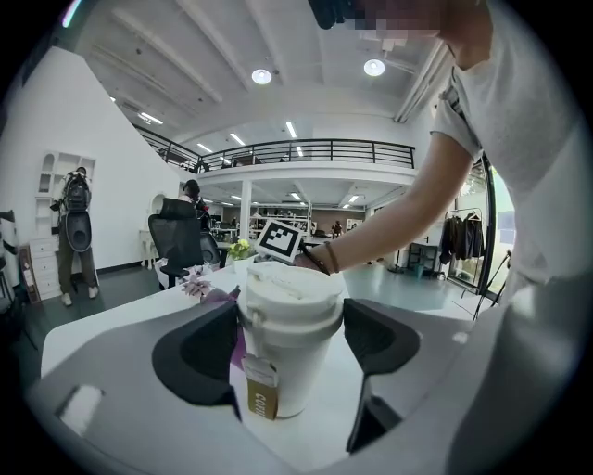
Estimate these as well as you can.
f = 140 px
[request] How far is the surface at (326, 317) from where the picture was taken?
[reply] 8.6 centimeters
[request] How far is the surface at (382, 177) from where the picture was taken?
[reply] 337.1 centimeters
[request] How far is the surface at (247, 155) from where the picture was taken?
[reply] 468.1 centimeters
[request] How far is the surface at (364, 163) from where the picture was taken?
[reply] 341.5 centimeters
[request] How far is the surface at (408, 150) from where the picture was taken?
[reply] 332.7 centimeters
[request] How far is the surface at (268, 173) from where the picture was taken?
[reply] 409.8 centimeters
